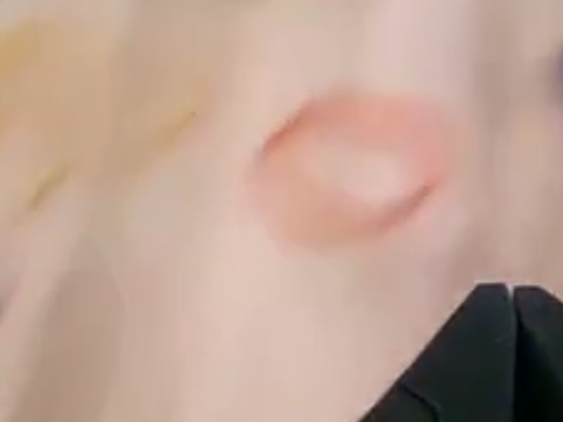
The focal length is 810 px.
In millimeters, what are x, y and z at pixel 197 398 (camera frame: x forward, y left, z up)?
(256, 24, -57)

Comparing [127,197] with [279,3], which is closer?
[127,197]

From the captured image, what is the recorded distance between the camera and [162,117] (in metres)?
0.303

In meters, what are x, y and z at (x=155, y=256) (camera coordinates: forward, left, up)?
(0.278, 0.040, -0.015)

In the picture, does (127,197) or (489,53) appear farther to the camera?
(489,53)

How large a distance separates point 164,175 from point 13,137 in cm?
5.3

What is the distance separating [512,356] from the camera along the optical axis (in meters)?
0.080

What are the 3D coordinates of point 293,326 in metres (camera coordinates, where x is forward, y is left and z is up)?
(0.267, -0.005, -0.037)

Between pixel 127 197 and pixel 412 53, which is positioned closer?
pixel 127 197

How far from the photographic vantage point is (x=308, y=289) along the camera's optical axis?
273 millimetres

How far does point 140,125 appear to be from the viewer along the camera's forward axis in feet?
0.988

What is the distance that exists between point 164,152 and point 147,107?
2.0 cm

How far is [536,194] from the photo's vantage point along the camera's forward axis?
0.290 meters

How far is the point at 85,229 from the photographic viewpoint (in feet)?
0.926

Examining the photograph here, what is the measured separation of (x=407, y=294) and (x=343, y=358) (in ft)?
0.103

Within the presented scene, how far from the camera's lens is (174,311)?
26.9 cm

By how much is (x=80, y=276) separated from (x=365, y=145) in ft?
0.352

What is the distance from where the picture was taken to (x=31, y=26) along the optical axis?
1.052 feet

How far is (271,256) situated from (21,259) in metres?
0.079

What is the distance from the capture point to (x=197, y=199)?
28.8 cm
